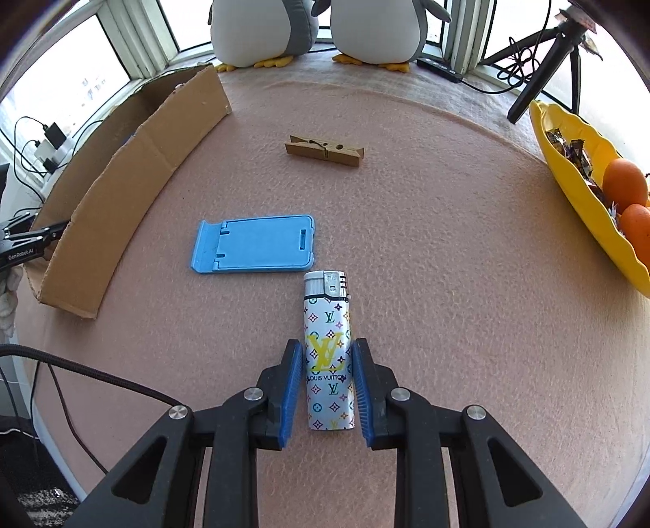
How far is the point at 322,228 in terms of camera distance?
5.95 inches

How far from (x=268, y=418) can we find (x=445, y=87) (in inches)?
14.00

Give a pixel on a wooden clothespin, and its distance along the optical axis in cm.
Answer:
[324, 150], 16.1 cm

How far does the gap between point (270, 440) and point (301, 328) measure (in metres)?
0.071

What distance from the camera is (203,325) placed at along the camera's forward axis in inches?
5.40

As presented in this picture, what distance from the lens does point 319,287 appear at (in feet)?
0.407

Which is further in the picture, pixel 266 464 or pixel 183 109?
pixel 183 109

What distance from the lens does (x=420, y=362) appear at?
0.396 feet

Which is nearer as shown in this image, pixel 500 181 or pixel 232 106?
pixel 500 181

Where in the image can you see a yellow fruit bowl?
(569, 179)

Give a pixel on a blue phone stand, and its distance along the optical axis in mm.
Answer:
(256, 243), 147 mm

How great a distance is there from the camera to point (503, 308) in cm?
12.4

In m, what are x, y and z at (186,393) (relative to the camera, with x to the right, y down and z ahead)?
(-0.084, 0.067, 0.124)

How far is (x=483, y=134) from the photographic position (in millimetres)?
176

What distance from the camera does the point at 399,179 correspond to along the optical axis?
0.160 meters

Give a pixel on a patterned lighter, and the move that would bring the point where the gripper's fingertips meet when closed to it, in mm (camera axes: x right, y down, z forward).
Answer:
(328, 349), offset (0, -5, -15)

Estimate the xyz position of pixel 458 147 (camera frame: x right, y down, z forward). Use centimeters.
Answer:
(11.2, -11.5, 16.9)

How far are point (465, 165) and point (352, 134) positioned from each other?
95 millimetres

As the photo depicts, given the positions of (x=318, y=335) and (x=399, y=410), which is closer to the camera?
(x=399, y=410)

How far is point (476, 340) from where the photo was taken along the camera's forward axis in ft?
0.396

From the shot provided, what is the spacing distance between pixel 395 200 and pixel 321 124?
10.3 centimetres
